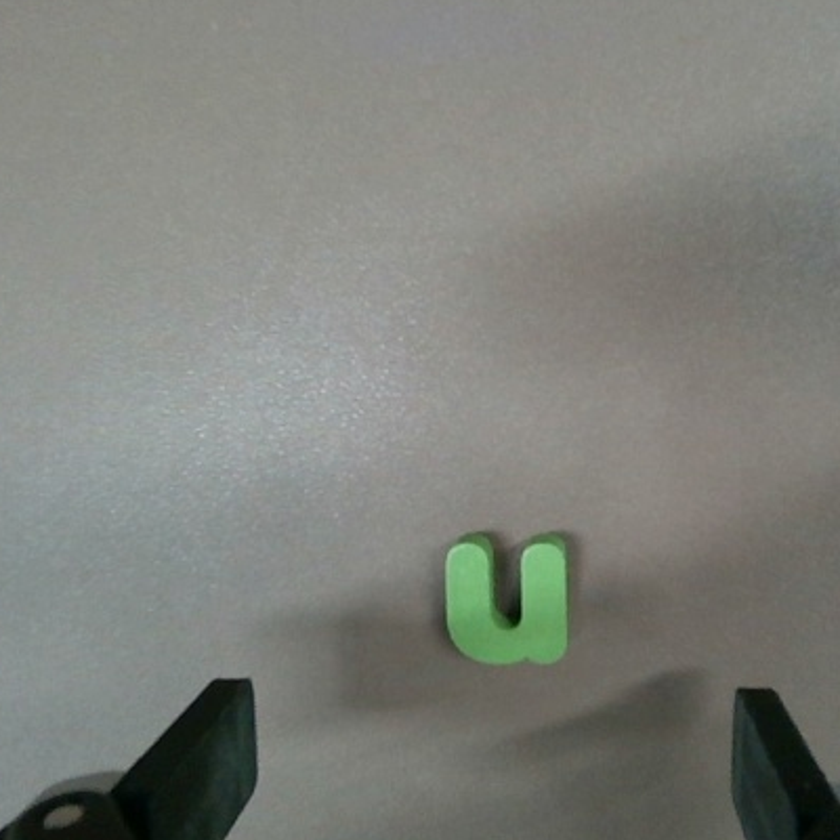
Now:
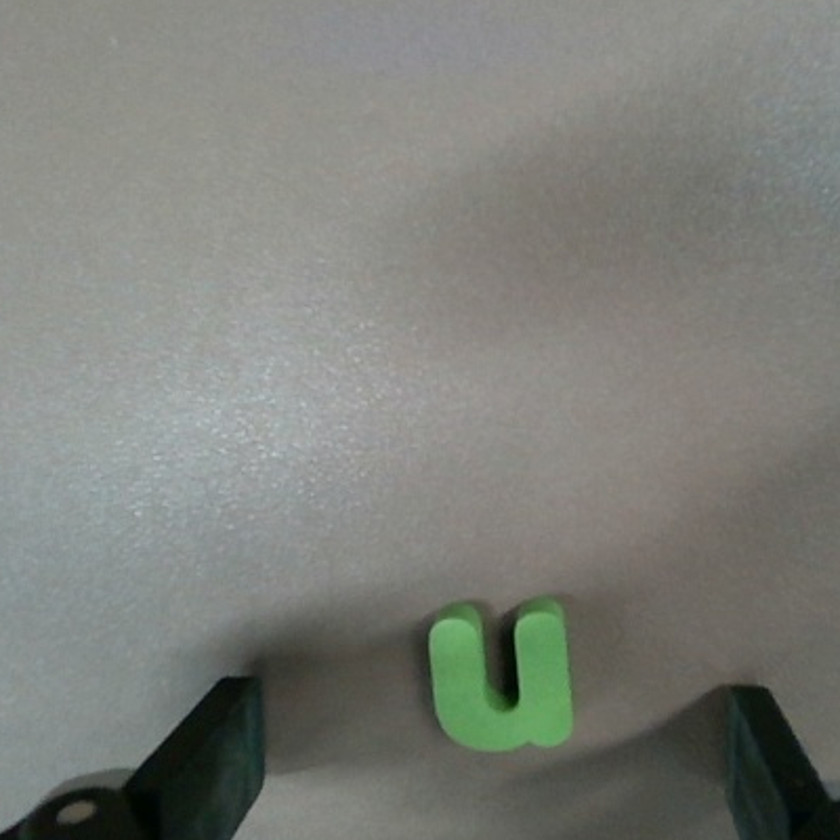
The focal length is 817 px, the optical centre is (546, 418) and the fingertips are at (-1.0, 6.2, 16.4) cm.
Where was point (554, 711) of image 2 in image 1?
[551, 633]
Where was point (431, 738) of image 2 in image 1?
[440, 648]
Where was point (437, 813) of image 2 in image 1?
[441, 722]
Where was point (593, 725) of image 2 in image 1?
[585, 652]
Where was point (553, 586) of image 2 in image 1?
[560, 526]
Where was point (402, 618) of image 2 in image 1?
[420, 546]
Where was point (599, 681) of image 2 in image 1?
[595, 614]
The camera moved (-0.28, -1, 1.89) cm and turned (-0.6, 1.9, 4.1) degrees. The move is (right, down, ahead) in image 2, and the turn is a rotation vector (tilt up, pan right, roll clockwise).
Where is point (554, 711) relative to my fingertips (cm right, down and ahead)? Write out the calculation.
Match in image 1: (551, 633)
Lens distortion: small
Without the rotation = (551, 633) rotated by (0.6, -1.9, -4.1) degrees = (539, 624)
Shift in y = 624 - 711 = -87 px
Pixels from centre = 624 - 418 = 206 px
Depth = (focal length * move down - pixels from centre * move ahead) / shift = (817 * (-1) - 206 * 1.89) / (-87) = (-817 - 389.34) / (-87) = -1206.34 / (-87) = 13.9 cm
Right of the camera = (x - centre x) * depth / focal length = (554 - 546) * 13.9 / 817 = 0.1 cm
Down from the camera = (y - centre y) * depth / focal length = (711 - 418) * 13.9 / 817 = 5.0 cm
From the fingertips = (right, down, depth) - fingertips = (0.1, 5.0, 13.9) - (-1.0, 6.2, 16.4) = (1.1, -1.2, -2.5) cm
Between the fingers? maybe
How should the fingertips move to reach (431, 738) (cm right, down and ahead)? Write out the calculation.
Match in image 1: (440, 648)
Lens distortion: small
Without the rotation = (440, 648) rotated by (0.6, -1.9, -4.1) degrees = (429, 648)
Shift in y = 648 - 738 = -90 px
Pixels from centre = 648 - 418 = 230 px
Depth = (focal length * move down - pixels from centre * move ahead) / shift = (817 * (-1) - 230 * 1.89) / (-90) = (-817 - 434.7) / (-90) = -1251.7 / (-90) = 13.9 cm
Right of the camera = (x - centre x) * depth / focal length = (431 - 546) * 13.9 / 817 = -2.0 cm
Down from the camera = (y - centre y) * depth / focal length = (738 - 418) * 13.9 / 817 = 5.4 cm
From the fingertips = (right, down, depth) - fingertips = (-2.0, 5.4, 13.9) - (-1.0, 6.2, 16.4) = (-1.0, -0.8, -2.5) cm
Between the fingers? yes
